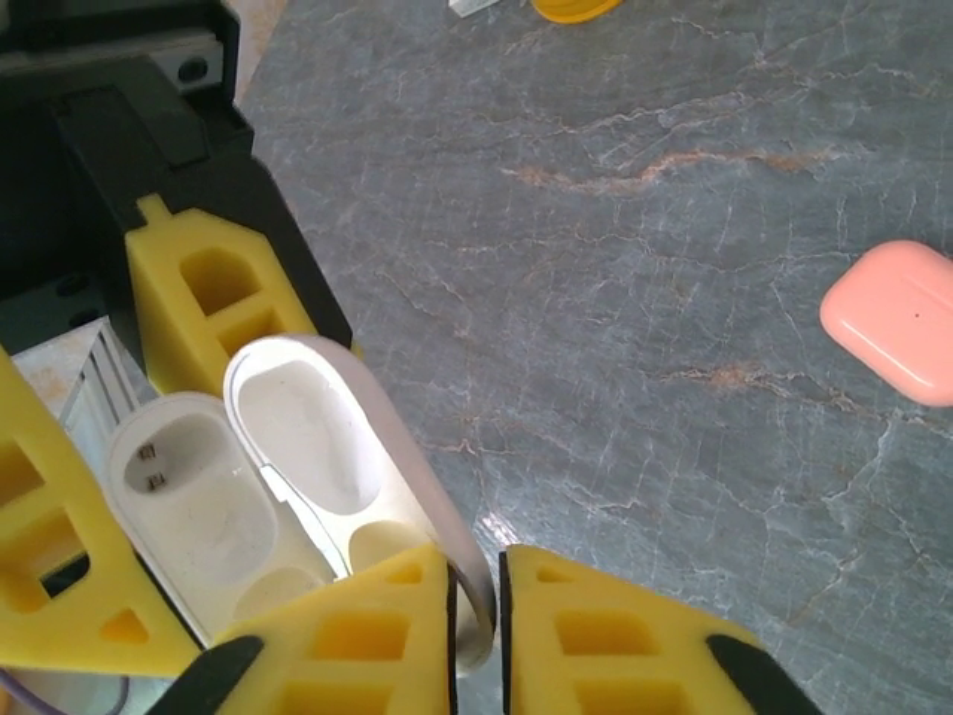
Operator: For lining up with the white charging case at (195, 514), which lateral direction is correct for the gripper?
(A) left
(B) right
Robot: A
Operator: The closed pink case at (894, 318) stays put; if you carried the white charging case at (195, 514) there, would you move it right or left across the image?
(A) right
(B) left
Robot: A
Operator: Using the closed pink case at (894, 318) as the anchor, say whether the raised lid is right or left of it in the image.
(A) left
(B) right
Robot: A
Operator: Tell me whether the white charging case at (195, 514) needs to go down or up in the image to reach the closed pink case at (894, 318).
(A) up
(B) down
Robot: A
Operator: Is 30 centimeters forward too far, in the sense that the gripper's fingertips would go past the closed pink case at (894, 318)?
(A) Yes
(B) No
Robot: A
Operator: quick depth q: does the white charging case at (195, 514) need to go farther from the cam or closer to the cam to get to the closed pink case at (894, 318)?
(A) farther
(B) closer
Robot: A
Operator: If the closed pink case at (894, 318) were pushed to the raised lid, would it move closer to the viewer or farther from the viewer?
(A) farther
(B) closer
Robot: B
